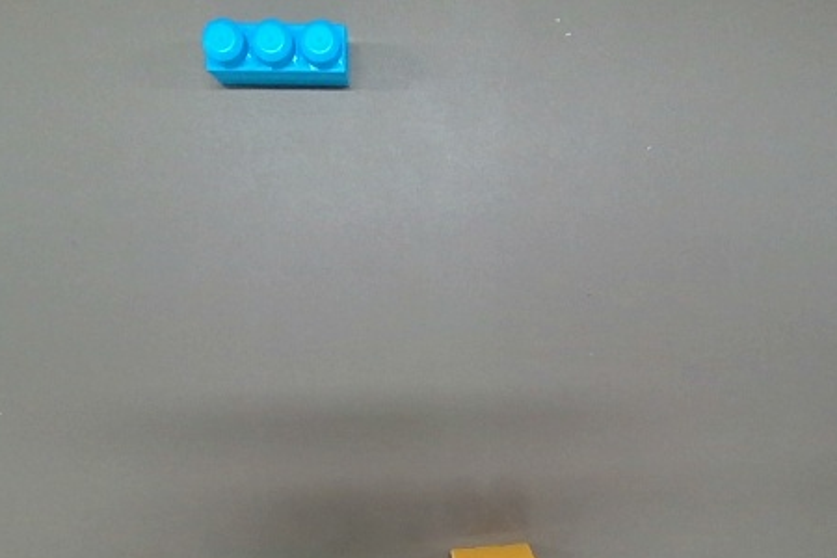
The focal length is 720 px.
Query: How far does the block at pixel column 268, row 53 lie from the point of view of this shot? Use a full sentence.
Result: From where the picture was taken, the block at pixel column 268, row 53 is about 47.3 centimetres away.
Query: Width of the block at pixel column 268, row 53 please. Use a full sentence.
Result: Side to side, the width of the block at pixel column 268, row 53 is about 4.6 centimetres.
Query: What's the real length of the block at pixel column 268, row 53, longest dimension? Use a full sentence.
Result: The estimated length of the block at pixel column 268, row 53 is 9.3 centimetres.
